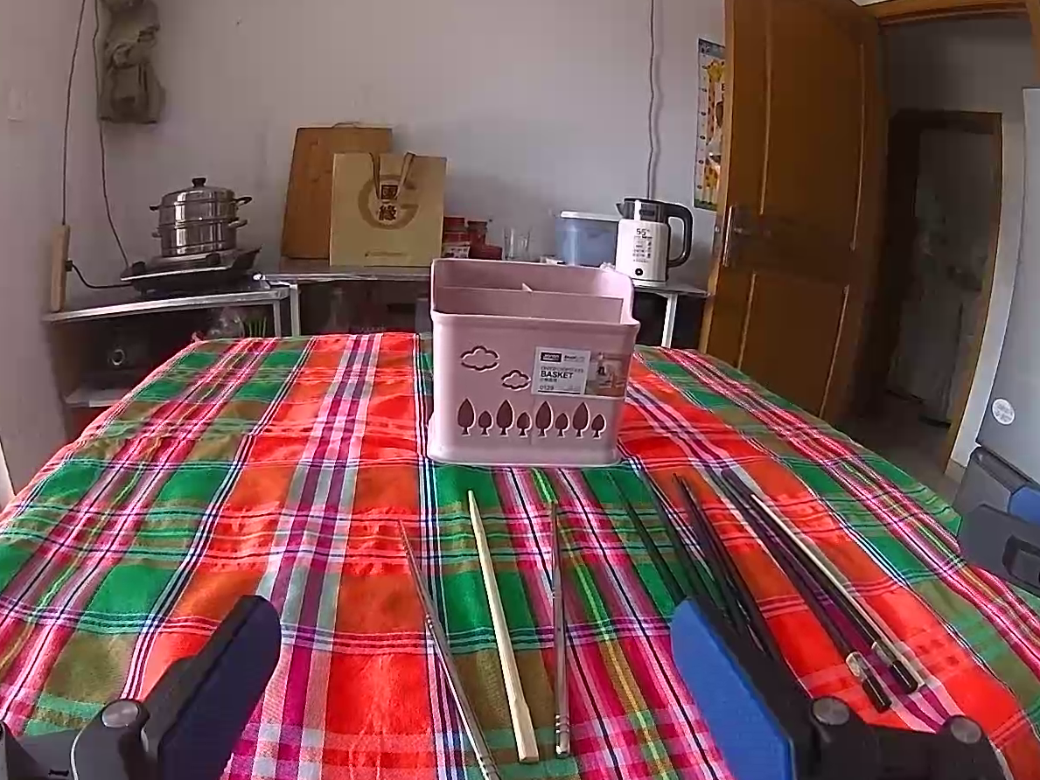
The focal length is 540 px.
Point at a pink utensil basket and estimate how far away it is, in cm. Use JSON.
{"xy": [530, 365], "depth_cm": 36.5}
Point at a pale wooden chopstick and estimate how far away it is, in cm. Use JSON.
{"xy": [501, 636], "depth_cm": 23.2}
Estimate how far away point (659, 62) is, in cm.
144.7
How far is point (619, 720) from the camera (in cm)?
19.2
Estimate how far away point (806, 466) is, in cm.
41.0
